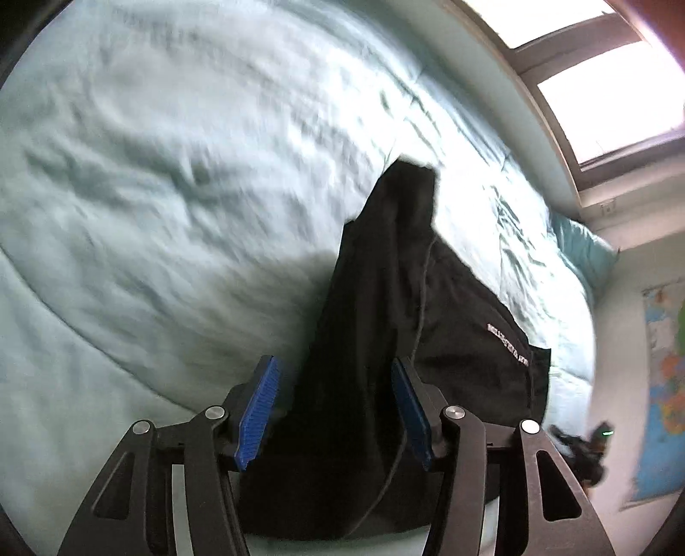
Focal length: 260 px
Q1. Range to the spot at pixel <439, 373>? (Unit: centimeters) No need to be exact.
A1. approximately 21 cm

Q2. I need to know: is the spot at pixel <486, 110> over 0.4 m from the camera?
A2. yes

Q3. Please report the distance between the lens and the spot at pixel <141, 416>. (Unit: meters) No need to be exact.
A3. approximately 0.13 m

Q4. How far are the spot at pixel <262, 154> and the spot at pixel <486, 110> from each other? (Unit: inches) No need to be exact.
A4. approximately 33 in

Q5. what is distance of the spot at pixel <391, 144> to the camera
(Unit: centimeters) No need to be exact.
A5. approximately 38 cm

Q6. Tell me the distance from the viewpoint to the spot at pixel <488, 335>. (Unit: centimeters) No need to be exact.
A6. approximately 26 cm

